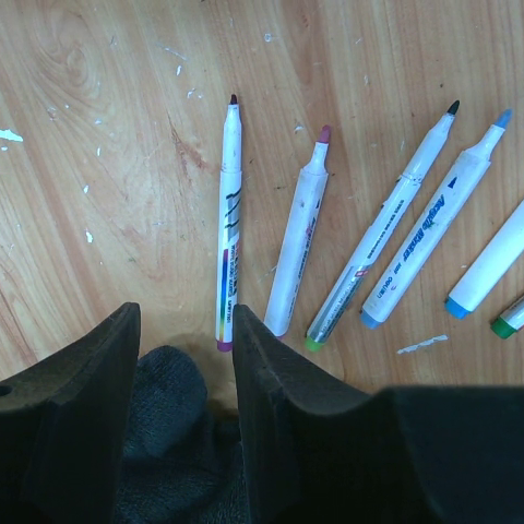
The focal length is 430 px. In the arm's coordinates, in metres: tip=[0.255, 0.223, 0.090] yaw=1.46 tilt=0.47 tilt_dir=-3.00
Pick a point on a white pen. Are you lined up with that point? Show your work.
White pen: pixel (472, 164)
Spot straight below the gripper: (209, 238)
Offset right in the picture ≈ 0.112 m
Offset up in the picture ≈ 0.045 m
Picture right, in the arm's axes = (cos(yaw), sin(yaw)) = (cos(1.46), sin(1.46)) = (0.111, 0.994)
Picture up, in the arm's axes = (-sin(yaw), cos(yaw)) = (-0.994, 0.111)
Move = offset right × picture right + offset up × picture up = 0.112 × (0.111, 0.994) + 0.045 × (-0.994, 0.111) = (-0.032, 0.116) m
Target = tip + move = (0.255, 0.223) + (-0.032, 0.116) = (0.223, 0.339) m
Length of the move = √((-0.032)² + 0.116²) = 0.120 m
Lined up (within 0.02 m)? 0.120 ≥ 0.02, so no
